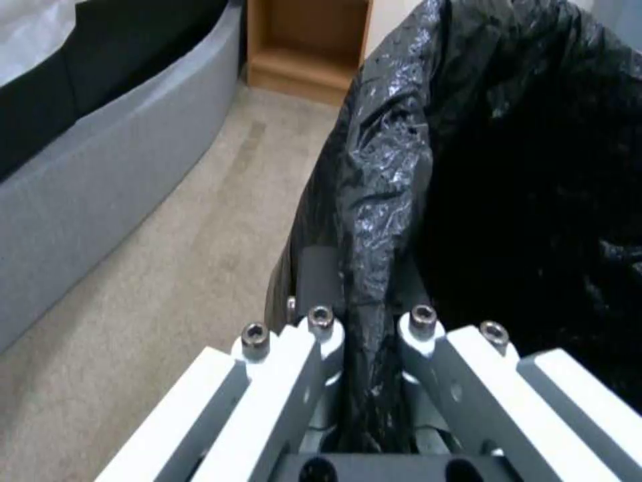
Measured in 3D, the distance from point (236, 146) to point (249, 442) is 91 cm.
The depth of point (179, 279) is 60 cm.
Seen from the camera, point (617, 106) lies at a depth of 16 cm.
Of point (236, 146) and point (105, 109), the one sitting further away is point (236, 146).
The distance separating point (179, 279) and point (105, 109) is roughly 25 cm.
